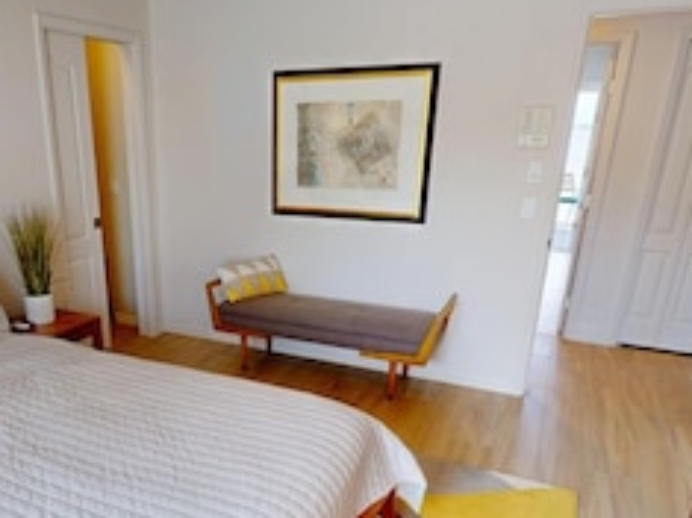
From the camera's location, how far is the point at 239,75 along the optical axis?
12.9ft

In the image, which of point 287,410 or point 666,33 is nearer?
point 287,410

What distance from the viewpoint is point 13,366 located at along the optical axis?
209 cm

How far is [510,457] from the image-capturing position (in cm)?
296

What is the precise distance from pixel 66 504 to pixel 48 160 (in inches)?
96.1

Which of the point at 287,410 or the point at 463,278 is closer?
the point at 287,410

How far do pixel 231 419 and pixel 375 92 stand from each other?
8.00ft

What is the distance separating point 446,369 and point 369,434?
1957mm

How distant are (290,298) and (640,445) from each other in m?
2.06

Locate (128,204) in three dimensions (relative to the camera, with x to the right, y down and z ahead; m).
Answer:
(-1.59, -0.36, 4.09)

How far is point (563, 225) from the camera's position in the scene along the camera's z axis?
26.6 feet

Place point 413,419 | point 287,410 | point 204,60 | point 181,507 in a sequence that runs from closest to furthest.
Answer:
1. point 181,507
2. point 287,410
3. point 413,419
4. point 204,60

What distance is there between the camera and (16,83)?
118 inches

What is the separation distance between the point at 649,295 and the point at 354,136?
2416 mm

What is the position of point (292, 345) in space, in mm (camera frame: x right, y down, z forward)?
(-431, 628, 4081)

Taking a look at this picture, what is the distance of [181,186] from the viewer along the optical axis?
13.7ft

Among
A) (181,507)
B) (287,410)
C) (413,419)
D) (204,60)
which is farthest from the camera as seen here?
(204,60)

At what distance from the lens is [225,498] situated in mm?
1379

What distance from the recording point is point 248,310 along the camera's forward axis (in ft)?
11.9

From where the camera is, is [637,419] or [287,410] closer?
[287,410]

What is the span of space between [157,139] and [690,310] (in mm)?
3823

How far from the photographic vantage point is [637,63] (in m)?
4.43

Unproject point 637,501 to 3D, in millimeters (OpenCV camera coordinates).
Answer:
(1167, 1050, 2654)
